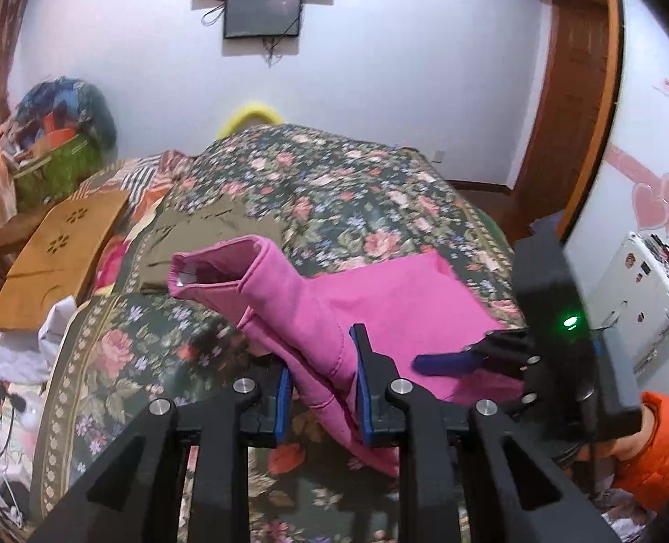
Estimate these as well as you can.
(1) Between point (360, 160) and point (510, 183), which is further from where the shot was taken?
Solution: point (510, 183)
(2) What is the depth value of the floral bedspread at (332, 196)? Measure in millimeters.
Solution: 490 mm
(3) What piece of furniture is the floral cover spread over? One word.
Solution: Bed
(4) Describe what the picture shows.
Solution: A black gripper with blue-lined jaws is at a piece of pink fabric on a bed with a dark floral cover, in a room with white walls and a brown door.
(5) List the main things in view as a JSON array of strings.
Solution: ["pink fabric", "floral bedspread", "black gripper", "olive cloth", "small wooden table", "green container", "brown door", "yellow curved object", "pink heart wall decoration"]
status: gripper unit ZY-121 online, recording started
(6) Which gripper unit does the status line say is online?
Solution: The unit online is ZY-121.
